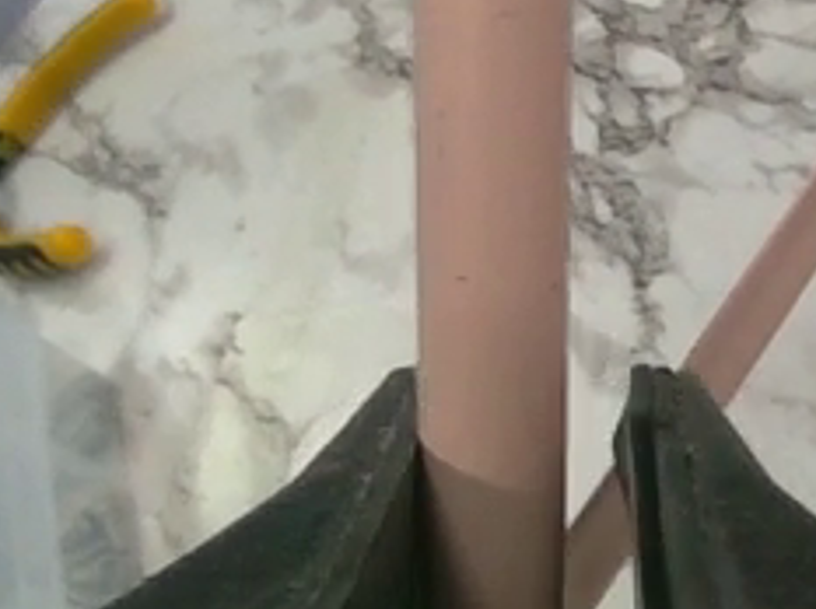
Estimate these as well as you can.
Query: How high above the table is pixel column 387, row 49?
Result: Its height is 0.000 meters.
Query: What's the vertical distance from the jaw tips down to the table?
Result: I'd estimate 0.107 meters.
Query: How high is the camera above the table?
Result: The camera is at 0.218 meters.
